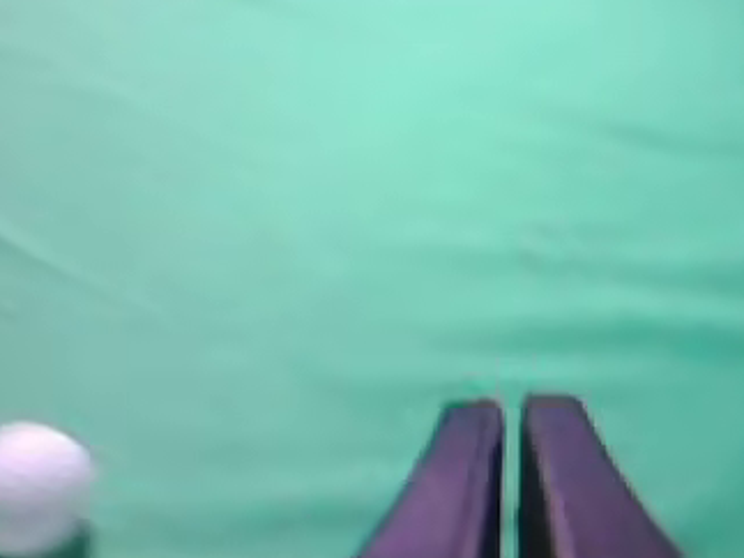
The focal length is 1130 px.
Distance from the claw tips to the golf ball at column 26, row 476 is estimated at 27.1 centimeters.
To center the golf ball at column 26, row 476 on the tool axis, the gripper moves 14.5 centimeters to the left and 13.2 centimeters down.
